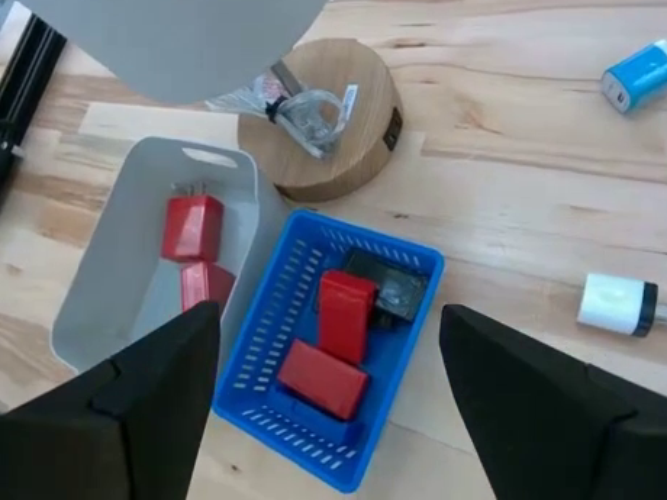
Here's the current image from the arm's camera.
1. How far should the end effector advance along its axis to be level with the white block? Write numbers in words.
fourteen centimetres
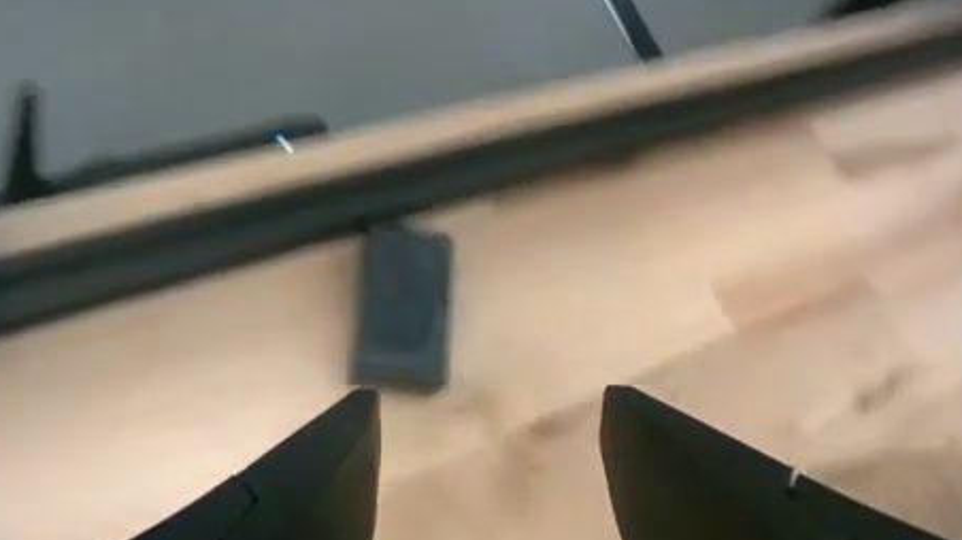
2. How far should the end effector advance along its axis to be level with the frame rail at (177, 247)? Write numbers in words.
fifteen centimetres
